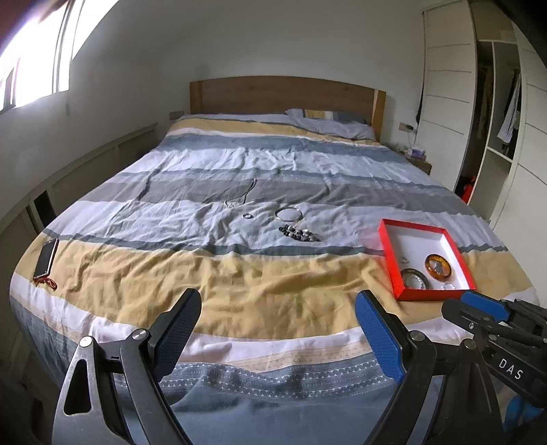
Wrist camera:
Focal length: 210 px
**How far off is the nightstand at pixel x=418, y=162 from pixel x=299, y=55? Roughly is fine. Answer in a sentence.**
A string stretched from pixel x=299, y=55 to the nightstand at pixel x=418, y=162 would measure 1.5 meters.

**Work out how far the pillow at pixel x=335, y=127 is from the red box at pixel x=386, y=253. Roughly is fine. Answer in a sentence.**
The segment joining the pillow at pixel x=335, y=127 and the red box at pixel x=386, y=253 has a length of 1.5 meters.

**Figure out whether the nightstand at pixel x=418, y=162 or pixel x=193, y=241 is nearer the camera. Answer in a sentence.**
Of the two, pixel x=193, y=241 and the nightstand at pixel x=418, y=162, the one nearest the camera is pixel x=193, y=241.

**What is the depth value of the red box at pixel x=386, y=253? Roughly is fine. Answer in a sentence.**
The z-distance from the camera to the red box at pixel x=386, y=253 is 0.4 meters.

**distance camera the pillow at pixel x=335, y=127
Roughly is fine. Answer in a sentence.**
The estimated depth of the pillow at pixel x=335, y=127 from the camera is 1.5 meters.

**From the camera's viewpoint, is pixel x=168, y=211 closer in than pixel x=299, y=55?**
Yep

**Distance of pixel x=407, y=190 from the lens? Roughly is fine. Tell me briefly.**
Pixel x=407, y=190 has a depth from the camera of 0.7 meters.

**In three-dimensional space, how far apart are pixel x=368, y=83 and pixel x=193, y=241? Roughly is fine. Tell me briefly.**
The distance separating pixel x=368, y=83 and pixel x=193, y=241 is roughly 2.1 meters.

